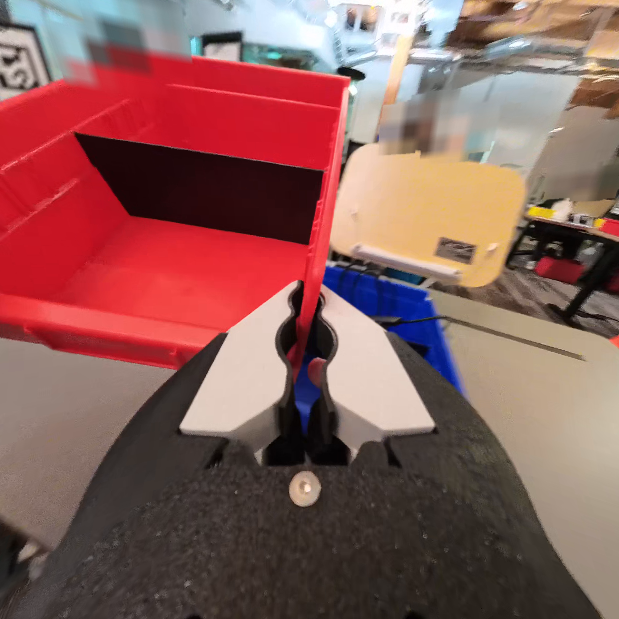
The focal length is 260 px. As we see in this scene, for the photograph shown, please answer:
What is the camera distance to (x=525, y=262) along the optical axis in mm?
4255

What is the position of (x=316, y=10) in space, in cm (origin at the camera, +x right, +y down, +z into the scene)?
(10.7, -442.2, 383.7)

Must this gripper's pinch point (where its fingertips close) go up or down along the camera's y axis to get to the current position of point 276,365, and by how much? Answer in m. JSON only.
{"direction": "down", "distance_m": 0.033}

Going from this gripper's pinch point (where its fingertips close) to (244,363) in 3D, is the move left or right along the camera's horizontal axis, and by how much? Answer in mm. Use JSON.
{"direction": "left", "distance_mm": 20}

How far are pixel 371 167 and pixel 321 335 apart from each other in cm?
54.4

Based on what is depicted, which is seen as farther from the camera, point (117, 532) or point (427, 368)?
point (427, 368)

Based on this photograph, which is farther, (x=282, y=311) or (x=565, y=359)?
(x=565, y=359)

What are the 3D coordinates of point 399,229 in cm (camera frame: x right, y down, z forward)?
(18.2, -16.2, 52.4)

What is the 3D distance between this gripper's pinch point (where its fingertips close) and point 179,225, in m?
0.171

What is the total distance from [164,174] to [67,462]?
272mm

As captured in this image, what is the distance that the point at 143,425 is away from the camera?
0.213 feet

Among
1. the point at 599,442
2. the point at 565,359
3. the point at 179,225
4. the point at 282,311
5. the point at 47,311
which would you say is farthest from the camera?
the point at 565,359

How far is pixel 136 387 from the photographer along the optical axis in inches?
12.49

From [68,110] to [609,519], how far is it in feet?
2.046

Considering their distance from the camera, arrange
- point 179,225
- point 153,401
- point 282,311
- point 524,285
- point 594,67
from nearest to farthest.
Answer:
point 153,401 < point 282,311 < point 179,225 < point 524,285 < point 594,67

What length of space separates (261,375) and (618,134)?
322.37 inches

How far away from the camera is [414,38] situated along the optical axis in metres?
3.976

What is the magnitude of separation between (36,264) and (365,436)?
246 millimetres

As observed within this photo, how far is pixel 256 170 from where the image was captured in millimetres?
201

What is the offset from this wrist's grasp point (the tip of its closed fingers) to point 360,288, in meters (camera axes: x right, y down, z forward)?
(0.096, -0.025, 0.335)

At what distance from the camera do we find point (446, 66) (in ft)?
14.022

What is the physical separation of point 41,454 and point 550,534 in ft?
1.604

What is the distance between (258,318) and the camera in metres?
0.103

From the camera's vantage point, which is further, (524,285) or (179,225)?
(524,285)

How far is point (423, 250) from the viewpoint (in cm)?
51.5

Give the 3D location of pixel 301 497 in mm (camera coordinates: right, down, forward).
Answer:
(-2, 38, 52)

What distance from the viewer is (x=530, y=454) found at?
326mm
